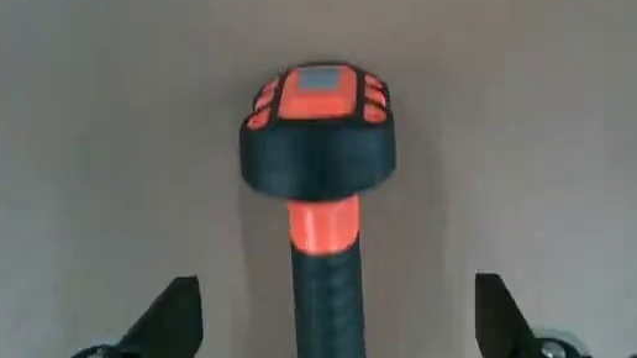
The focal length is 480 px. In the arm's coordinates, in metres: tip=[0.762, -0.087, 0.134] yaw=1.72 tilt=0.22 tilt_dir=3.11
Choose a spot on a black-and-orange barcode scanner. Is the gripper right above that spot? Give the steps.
Black-and-orange barcode scanner: pixel (319, 147)
Going straight down, the gripper lands at: (344, 251)
Gap right in the image ≈ -0.011 m
Gap up in the image ≈ 0.044 m
Image right, in the arm's axes = (cos(yaw), sin(yaw)) = (cos(1.72), sin(1.72)) = (-0.149, 0.989)
Image up, in the arm's axes = (-sin(yaw), cos(yaw)) = (-0.989, -0.149)
Move = gap right × image right + gap up × image up = -0.011 × (-0.149, 0.989) + 0.044 × (-0.989, -0.149) = (-0.042, -0.017) m
Goal = tip + move = (0.762, -0.087) + (-0.042, -0.017) = (0.720, -0.104) m
Distance to move = √((-0.042)² + (-0.017)²) = 0.045 m
Lined up (within 0.02 m)? 0.045 ≥ 0.02, so no
